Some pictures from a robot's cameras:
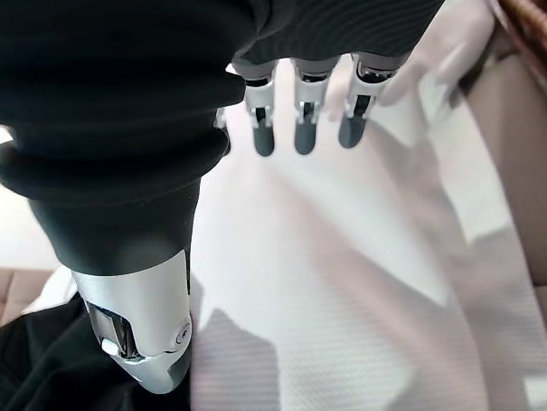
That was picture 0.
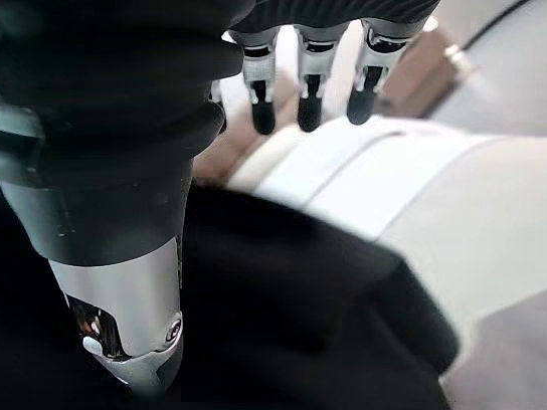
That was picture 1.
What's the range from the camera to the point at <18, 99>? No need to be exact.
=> 2 in
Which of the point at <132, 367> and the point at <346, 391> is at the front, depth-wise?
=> the point at <132, 367>
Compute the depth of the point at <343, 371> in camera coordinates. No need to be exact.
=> 6 in
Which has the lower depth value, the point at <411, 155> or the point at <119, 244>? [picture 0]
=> the point at <119, 244>
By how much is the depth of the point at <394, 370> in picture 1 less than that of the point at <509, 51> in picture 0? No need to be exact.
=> 7 in
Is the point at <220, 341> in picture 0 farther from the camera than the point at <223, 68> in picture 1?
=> yes
